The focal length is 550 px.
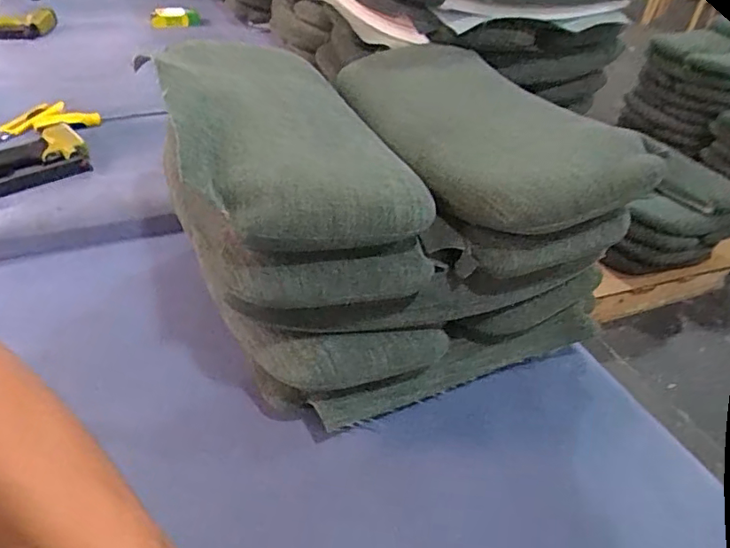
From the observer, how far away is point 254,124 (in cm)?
54.2

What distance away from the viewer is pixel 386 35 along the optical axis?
3.043 feet

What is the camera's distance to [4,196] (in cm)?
84.1

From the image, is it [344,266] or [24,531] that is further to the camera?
[344,266]

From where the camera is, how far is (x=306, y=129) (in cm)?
56.6

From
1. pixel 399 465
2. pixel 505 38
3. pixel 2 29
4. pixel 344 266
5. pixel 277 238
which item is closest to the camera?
pixel 277 238

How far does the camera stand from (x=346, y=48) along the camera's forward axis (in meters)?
1.048

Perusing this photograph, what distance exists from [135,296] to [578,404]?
0.599 m

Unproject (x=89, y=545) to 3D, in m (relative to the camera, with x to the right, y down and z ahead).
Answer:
(-0.136, 0.134, 0.271)

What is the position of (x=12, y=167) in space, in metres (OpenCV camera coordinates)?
(-0.579, -0.175, 0.907)

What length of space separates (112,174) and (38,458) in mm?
768

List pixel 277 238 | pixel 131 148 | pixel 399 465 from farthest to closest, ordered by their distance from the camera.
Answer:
pixel 131 148 > pixel 399 465 > pixel 277 238

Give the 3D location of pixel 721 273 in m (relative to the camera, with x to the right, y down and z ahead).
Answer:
(1.244, -0.002, 1.925)

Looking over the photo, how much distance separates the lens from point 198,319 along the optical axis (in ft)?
2.373

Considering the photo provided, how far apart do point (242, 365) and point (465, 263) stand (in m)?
0.298

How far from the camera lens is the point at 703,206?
1691 millimetres

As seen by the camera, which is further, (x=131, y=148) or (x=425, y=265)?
(x=131, y=148)

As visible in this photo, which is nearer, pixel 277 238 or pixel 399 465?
pixel 277 238

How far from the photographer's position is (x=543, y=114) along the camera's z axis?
61.7 centimetres

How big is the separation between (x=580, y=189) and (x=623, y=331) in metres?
1.539

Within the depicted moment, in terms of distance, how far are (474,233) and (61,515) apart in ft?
1.298

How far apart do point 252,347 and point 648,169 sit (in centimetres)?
41.2

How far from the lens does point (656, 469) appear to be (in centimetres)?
59.6
